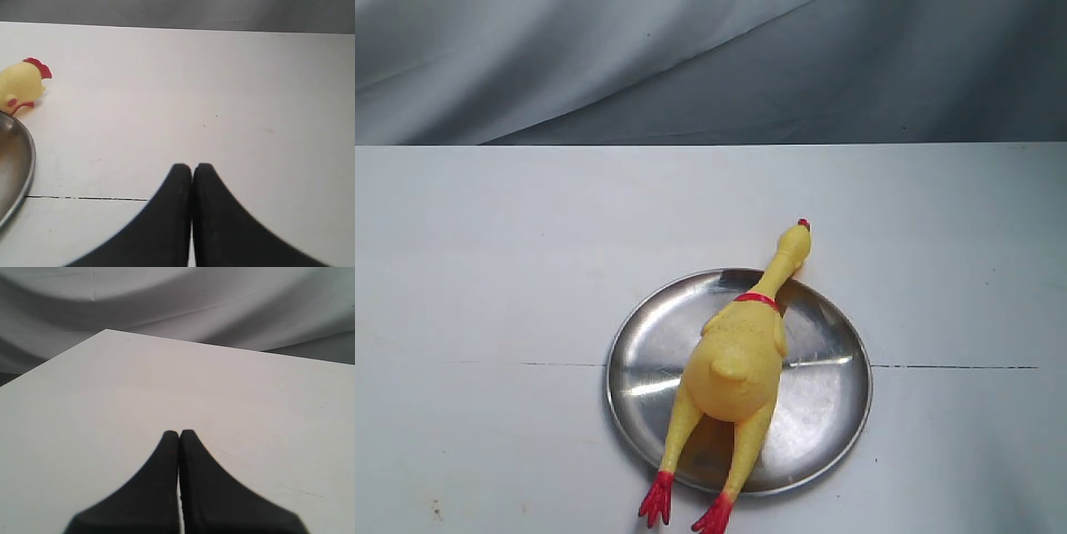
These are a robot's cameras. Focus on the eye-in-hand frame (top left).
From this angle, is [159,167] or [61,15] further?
[61,15]

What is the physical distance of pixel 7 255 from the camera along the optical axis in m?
0.298

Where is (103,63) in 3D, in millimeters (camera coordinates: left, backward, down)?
(116, -559, -110)

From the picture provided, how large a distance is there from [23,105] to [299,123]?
1.120 ft

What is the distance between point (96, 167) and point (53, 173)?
0.042m

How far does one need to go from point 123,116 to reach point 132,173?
0.336 ft

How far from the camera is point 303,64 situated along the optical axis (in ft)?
1.856

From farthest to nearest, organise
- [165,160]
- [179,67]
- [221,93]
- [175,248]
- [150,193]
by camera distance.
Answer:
[179,67], [221,93], [165,160], [150,193], [175,248]

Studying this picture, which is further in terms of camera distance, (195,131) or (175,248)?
(195,131)

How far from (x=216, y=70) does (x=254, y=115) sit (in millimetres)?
122

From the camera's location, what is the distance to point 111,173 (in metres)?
0.373

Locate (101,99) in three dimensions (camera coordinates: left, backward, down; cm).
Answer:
(10.1, -47.9, -4.5)

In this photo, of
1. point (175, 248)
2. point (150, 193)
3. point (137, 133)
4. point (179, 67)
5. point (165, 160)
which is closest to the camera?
point (175, 248)

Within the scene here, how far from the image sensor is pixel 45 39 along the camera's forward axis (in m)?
0.627

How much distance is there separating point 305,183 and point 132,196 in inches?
6.83

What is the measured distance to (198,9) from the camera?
888mm

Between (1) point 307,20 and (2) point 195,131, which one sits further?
(1) point 307,20

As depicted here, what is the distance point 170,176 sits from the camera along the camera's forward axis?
0.106m

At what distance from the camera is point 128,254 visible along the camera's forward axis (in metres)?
0.065

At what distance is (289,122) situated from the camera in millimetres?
445

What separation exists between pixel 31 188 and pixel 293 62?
42.7cm

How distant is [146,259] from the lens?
0.063m

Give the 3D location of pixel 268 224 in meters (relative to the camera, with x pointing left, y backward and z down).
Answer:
(-0.081, -0.326, 0.081)
